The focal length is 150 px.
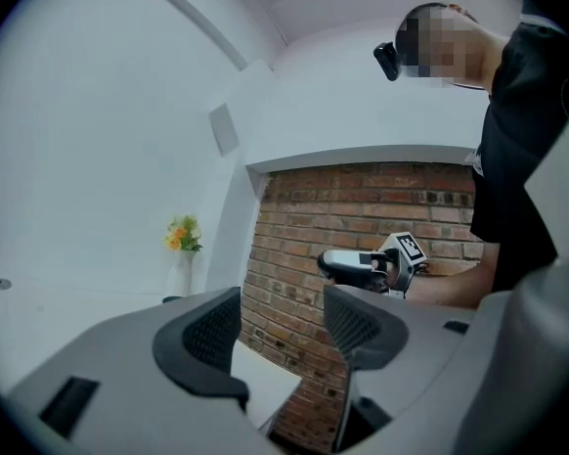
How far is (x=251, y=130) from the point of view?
0.626 metres

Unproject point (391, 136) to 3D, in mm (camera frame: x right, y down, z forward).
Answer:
(330, -275, 348)

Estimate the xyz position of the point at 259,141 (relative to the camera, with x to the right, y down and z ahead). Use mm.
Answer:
(-116, -400, 617)

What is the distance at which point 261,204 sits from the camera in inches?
28.40

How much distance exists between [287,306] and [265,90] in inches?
44.35

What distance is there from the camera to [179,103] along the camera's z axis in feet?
1.384

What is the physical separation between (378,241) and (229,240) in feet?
1.876

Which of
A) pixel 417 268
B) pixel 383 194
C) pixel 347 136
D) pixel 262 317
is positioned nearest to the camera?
pixel 417 268

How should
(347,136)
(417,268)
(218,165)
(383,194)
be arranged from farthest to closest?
(218,165) > (383,194) > (347,136) > (417,268)

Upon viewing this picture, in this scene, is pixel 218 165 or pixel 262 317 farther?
pixel 218 165

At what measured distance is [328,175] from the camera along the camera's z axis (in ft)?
1.916

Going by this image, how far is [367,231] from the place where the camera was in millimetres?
471

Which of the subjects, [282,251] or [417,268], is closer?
[417,268]

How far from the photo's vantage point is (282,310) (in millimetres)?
549

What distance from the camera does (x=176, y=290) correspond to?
423mm

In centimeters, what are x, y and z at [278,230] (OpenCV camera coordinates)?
(-2.8, 1.3, 64.2)

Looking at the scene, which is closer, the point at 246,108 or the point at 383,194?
the point at 383,194

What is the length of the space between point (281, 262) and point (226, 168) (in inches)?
18.87

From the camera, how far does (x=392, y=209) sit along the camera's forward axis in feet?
1.447

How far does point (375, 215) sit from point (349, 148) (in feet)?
0.805

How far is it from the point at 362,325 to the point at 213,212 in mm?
624

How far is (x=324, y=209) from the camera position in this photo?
0.562 m

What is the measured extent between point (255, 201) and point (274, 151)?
25.7 cm
